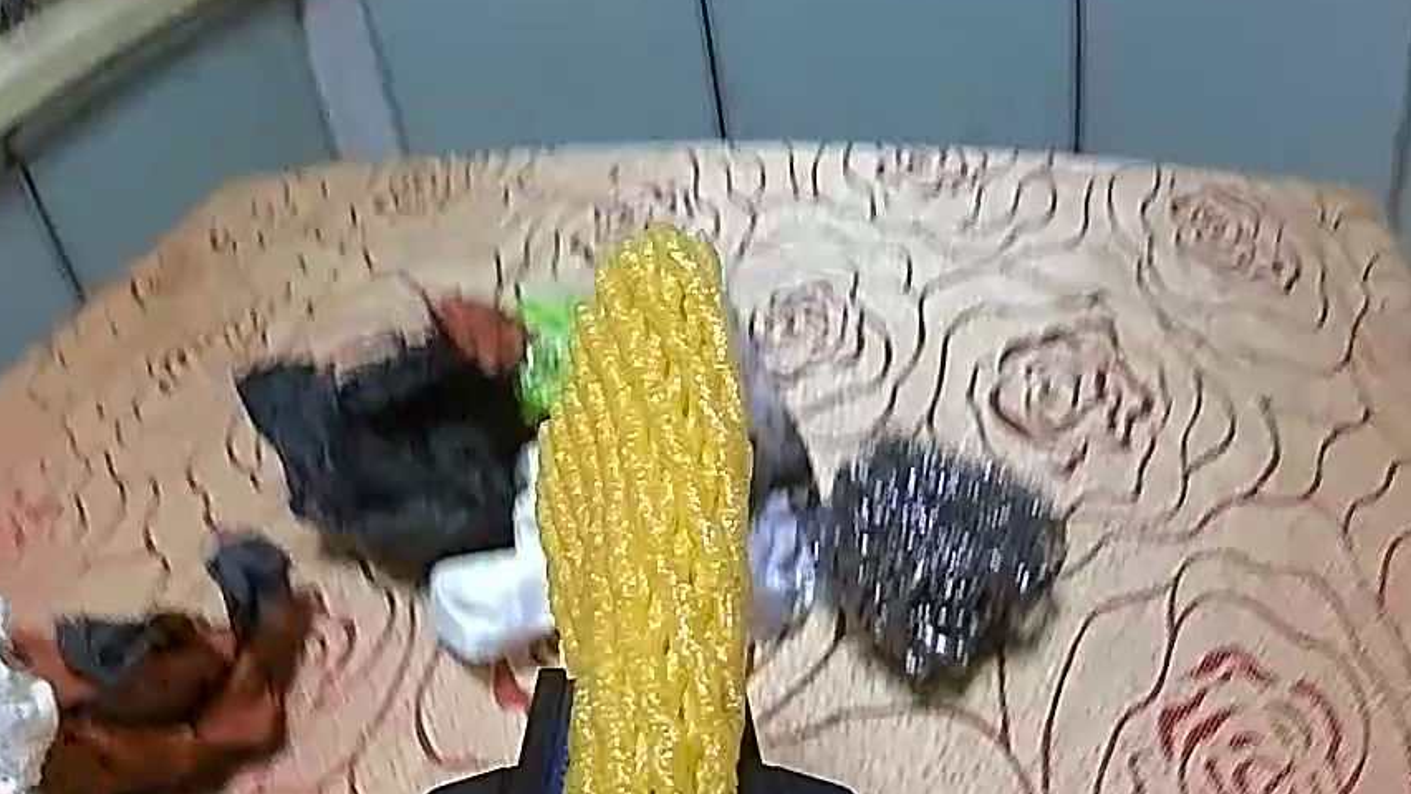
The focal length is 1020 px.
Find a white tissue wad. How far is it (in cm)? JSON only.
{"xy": [492, 604], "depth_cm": 25.0}
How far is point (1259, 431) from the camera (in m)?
0.278
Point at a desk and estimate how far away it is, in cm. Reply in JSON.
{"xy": [1229, 778], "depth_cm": 19.6}
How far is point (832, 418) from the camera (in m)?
0.318
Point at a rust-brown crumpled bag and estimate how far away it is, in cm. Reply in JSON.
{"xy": [169, 695], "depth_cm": 23.4}
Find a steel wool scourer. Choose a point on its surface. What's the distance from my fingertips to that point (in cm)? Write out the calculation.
Where the fingertips would meet: at (649, 737), depth: about 12.9 cm
Steel wool scourer: at (939, 554), depth: about 22.0 cm
Forward = object depth - fingertip depth = 22.0 - 12.9 = 9.1 cm
Right of the fingertips: about 6.5 cm
Down from the fingertips: about -1.5 cm
Straight-line distance = sqrt(forward^2 + right^2 + down^2) = sqrt(9.1^2 + 6.5^2 + (-1.5)^2) = 11.3 cm
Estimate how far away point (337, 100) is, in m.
1.065
